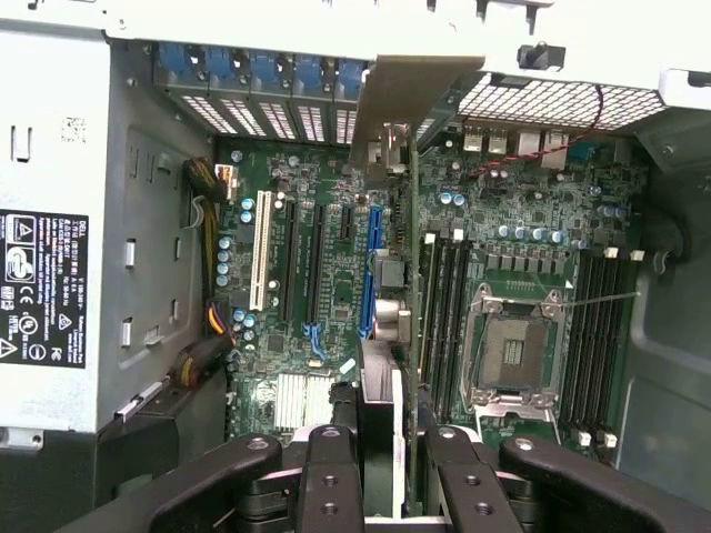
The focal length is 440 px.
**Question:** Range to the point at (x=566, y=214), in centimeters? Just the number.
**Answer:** 33.2

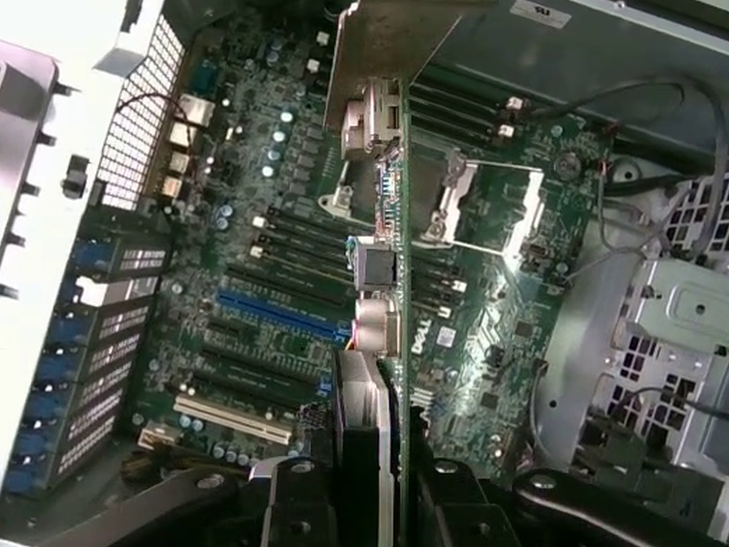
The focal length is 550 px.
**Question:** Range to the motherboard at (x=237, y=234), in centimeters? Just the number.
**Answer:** 39.5

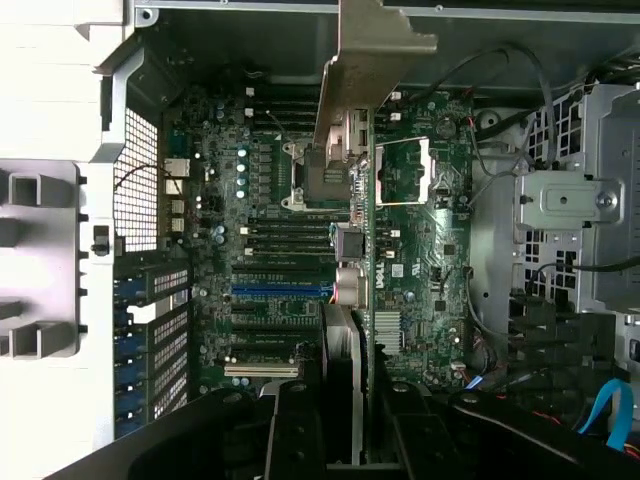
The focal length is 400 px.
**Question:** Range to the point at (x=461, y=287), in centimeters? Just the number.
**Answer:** 40.7

